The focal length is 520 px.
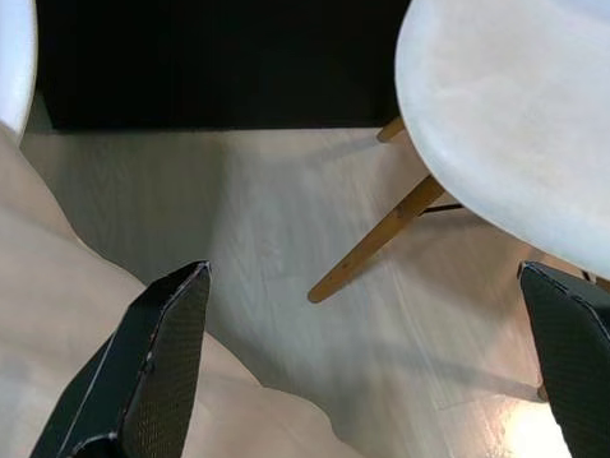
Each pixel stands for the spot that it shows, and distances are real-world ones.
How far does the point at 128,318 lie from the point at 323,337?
0.659m

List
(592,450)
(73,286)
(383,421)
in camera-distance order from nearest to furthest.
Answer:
(592,450) < (73,286) < (383,421)

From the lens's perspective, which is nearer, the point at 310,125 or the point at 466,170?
the point at 466,170

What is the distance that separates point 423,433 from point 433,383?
0.237ft

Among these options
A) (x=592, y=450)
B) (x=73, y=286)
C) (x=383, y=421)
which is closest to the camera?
(x=592, y=450)

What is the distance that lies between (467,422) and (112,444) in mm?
716

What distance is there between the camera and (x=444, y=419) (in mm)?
693

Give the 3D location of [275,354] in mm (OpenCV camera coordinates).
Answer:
(-40, 167, 700)

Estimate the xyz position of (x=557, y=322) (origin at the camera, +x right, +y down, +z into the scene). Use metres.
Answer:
(0.047, 0.018, 0.096)

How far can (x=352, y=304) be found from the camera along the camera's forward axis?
770 mm

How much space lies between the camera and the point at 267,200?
0.847 metres

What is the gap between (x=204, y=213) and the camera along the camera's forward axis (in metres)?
0.816

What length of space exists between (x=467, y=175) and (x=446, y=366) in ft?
1.493

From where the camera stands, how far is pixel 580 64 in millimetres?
416

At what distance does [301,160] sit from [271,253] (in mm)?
195

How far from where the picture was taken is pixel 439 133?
36.8 cm

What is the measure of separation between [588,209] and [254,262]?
51.7 cm

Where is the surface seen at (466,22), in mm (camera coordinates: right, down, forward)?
(131, -167, 407)

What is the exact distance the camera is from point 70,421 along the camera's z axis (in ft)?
0.231

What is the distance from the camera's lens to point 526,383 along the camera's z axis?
0.754 meters

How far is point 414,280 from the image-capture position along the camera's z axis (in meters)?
0.819

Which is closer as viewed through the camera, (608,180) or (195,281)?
(195,281)

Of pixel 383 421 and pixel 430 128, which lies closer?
pixel 430 128
